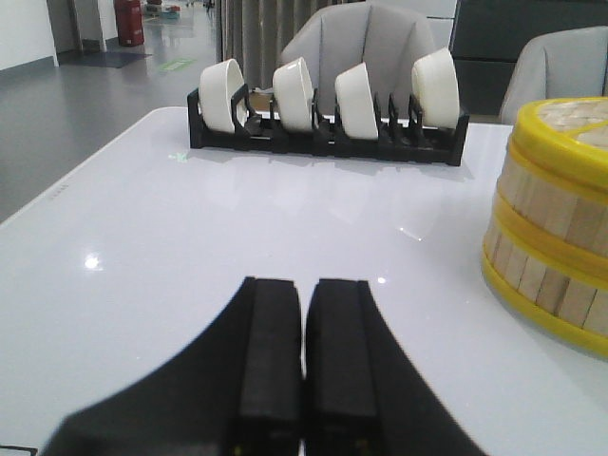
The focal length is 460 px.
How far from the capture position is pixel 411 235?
495 mm

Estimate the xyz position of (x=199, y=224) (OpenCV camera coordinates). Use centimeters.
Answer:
(-11.2, 1.9, 49.8)

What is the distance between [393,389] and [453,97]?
627 millimetres

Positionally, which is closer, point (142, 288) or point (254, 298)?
point (254, 298)

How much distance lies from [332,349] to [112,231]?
44.0cm

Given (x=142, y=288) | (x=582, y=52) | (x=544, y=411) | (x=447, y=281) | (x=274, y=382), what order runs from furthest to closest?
(x=582, y=52) > (x=447, y=281) > (x=142, y=288) > (x=544, y=411) > (x=274, y=382)

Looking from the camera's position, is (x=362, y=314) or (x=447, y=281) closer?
(x=362, y=314)

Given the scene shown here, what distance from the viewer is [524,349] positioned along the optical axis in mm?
350

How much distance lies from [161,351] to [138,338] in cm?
2.3

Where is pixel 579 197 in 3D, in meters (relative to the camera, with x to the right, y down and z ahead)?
(0.189, -0.007, 0.325)

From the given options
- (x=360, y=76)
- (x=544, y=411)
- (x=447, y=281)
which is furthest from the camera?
(x=360, y=76)

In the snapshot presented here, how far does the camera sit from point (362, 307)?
103 mm

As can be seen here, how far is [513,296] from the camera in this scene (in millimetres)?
386

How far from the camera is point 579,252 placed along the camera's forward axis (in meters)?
0.333

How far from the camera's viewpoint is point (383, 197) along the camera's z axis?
57.8cm

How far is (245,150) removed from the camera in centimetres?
69.6

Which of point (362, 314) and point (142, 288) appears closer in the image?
point (362, 314)

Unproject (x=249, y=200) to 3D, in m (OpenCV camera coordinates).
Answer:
(-0.066, -0.007, 0.553)

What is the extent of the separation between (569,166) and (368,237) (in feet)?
0.683

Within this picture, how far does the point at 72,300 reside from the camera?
1.243ft

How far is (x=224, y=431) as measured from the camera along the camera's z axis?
64 mm

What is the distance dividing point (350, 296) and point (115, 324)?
30.1 centimetres

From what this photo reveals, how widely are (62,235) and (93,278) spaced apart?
93 mm
